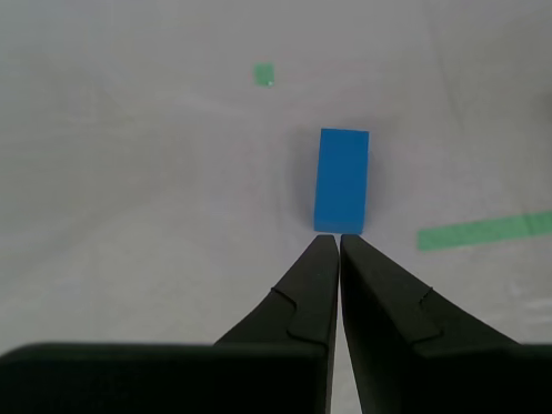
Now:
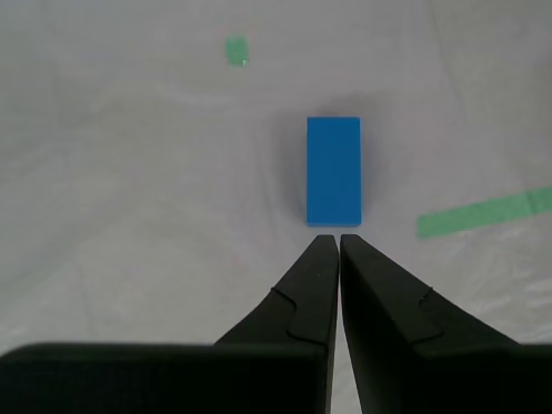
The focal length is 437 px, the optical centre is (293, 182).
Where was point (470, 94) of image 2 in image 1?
[471, 124]
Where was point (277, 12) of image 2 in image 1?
[301, 44]
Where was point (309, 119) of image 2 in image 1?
[322, 130]
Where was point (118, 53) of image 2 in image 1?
[157, 69]
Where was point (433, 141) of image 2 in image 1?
[436, 162]
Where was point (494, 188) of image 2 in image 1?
[493, 208]
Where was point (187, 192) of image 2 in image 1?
[204, 193]
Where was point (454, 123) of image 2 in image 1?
[456, 148]
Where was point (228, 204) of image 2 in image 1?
[241, 206]
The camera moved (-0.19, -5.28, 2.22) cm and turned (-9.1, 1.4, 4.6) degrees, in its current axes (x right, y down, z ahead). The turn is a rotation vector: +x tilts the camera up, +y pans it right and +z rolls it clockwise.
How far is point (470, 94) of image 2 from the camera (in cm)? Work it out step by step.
Same point in image 1: (471, 124)
Lens distortion: small
Without the rotation = (471, 124) rotated by (9.1, -1.4, -4.6) degrees = (457, 38)
Shift in y = 38 - 94 = -56 px
Pixels from centre = 38 - 182 = -144 px
Depth = (focal length * move down - pixels from centre * move ahead) / shift = (437 * (-5.28) - (-144) * 2.22) / (-56) = (-2307.36 - (-319.68)) / (-56) = -1987.68 / (-56) = 35.5 cm
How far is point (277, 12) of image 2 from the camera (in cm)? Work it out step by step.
Same point in image 1: (301, 44)
Lens distortion: small
Without the rotation = (301, 44) rotated by (9.1, -1.4, -4.6) degrees = (276, -37)
Shift in y = -37 - 12 = -49 px
Pixels from centre = -37 - 182 = -219 px
Depth = (focal length * move down - pixels from centre * move ahead) / shift = (437 * (-5.28) - (-219) * 2.22) / (-49) = (-2307.36 - (-486.18)) / (-49) = -1821.18 / (-49) = 37.2 cm
